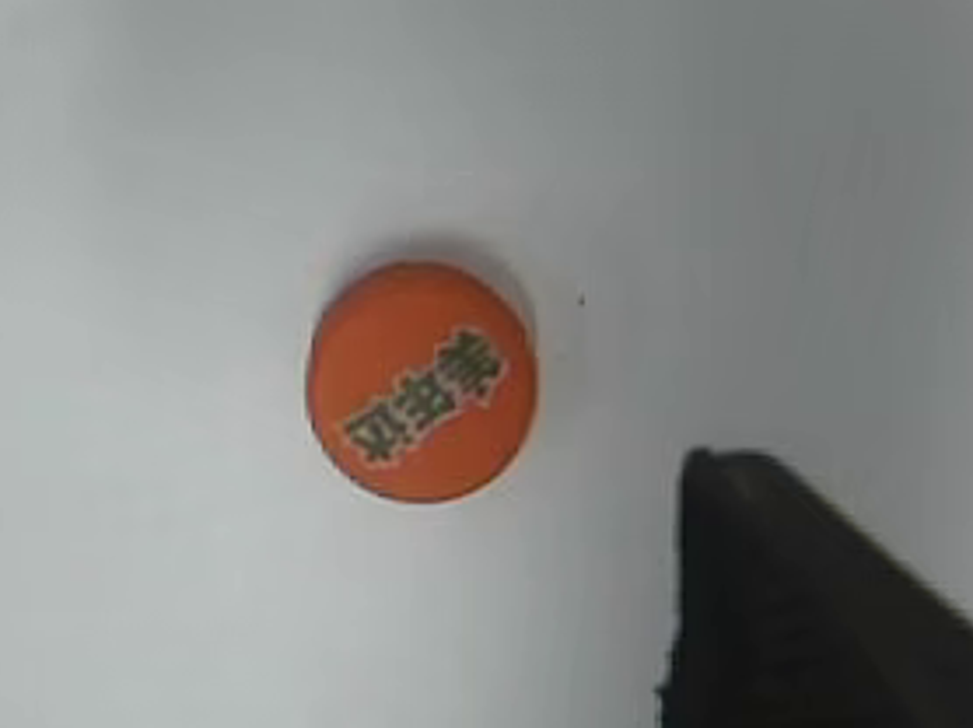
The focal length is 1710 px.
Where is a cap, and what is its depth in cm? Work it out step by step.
Location: (418, 372)
Edge pixels: (423, 260), (423, 502)
Size in the image = 502 - 260 = 242 px
True size: about 3.1 cm
Distance = focal length * true size / size in the image = 1710 * 3.1 / 242 = 21.9 cm
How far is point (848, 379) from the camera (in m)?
0.221
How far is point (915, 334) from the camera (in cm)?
21.9
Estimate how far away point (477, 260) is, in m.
0.222
